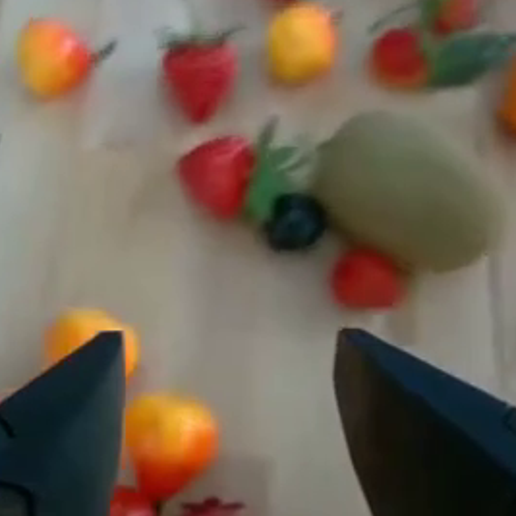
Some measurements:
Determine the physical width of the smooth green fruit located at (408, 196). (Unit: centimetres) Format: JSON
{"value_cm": 4.5}
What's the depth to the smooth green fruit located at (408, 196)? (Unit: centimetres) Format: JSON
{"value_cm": 22.4}
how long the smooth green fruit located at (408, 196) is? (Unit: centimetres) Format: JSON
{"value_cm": 7.1}
